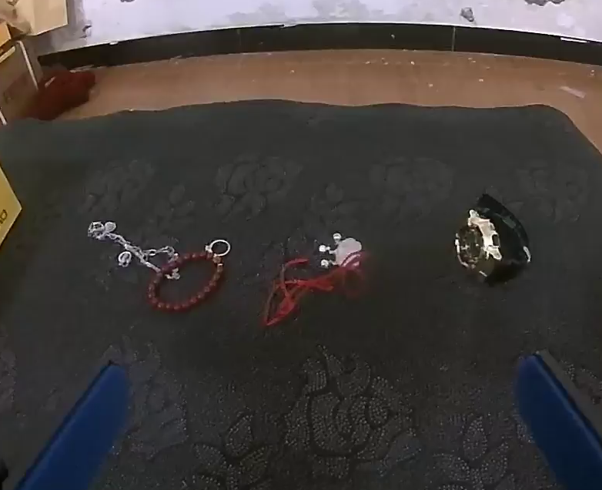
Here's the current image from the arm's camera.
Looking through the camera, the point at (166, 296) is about 0.396 m away.
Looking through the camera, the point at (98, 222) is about 0.464 m away.
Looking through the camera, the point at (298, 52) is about 1.644 m away.
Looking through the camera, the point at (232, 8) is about 1.545 m away.
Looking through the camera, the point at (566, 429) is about 0.086 m away.
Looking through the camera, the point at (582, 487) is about 0.075 m away.
